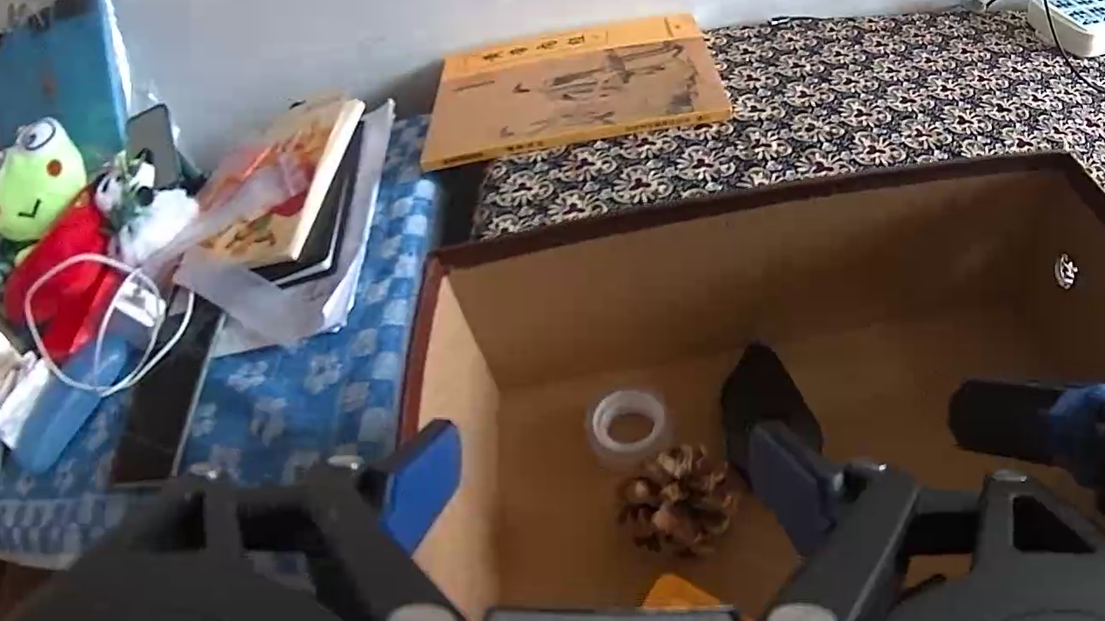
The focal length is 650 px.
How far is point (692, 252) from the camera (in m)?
0.286
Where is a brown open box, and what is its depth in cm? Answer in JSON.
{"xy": [769, 205], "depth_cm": 27.2}
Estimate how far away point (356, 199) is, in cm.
50.6
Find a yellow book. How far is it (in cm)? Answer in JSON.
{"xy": [576, 92], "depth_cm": 52.5}
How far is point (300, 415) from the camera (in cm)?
36.7
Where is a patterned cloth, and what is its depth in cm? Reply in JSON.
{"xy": [943, 105], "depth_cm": 47.3}
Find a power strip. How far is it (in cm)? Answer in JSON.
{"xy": [1091, 18], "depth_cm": 49.2}
